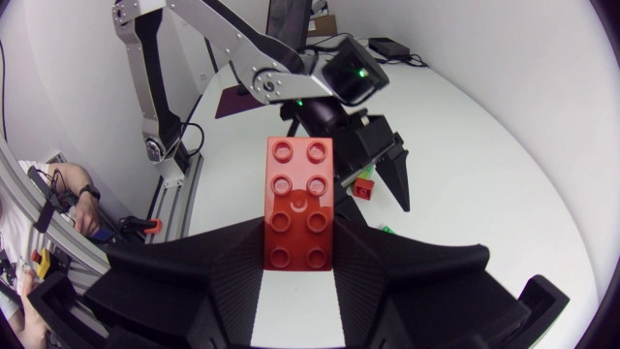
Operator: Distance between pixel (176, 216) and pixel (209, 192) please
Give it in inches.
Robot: 4.0
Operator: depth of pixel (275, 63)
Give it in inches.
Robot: 8.6
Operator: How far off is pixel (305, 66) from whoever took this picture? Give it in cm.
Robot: 23.1
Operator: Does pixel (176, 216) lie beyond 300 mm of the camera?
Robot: Yes.
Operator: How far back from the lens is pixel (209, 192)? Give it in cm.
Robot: 44.5
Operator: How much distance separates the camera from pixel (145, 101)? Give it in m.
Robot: 0.326
